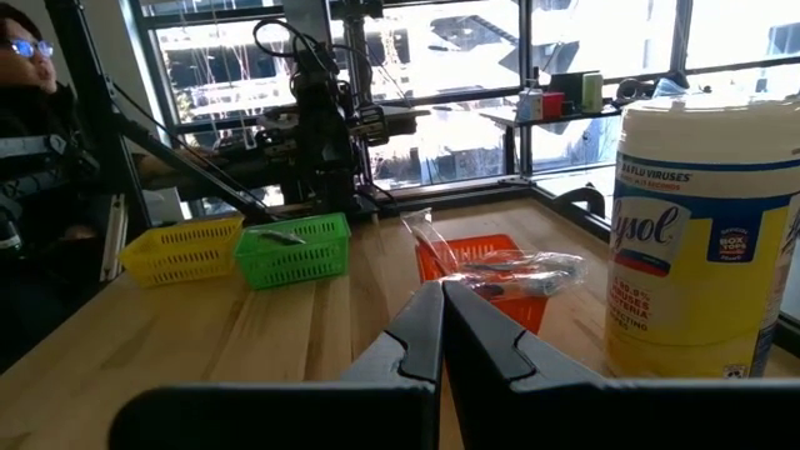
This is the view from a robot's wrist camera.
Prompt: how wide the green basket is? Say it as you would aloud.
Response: Fourteen centimetres.

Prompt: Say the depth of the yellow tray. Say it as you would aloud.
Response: Fifty-seven centimetres.

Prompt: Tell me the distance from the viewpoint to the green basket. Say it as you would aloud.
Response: Fifty-three centimetres.

